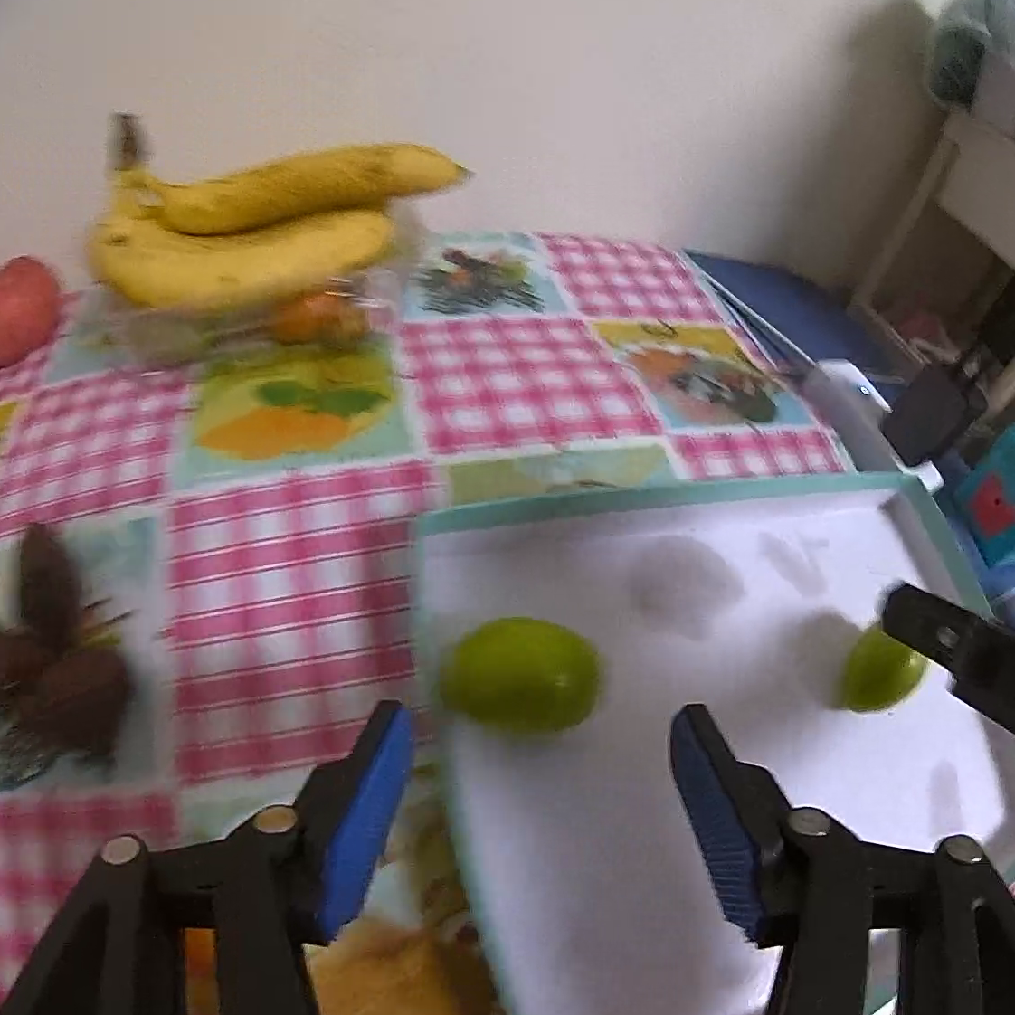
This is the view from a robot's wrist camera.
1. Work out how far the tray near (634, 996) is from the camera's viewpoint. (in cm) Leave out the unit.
14.7
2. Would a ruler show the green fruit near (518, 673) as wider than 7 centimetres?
no
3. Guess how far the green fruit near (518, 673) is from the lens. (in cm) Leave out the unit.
16.4
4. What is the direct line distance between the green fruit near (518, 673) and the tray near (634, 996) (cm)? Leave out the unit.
12.4
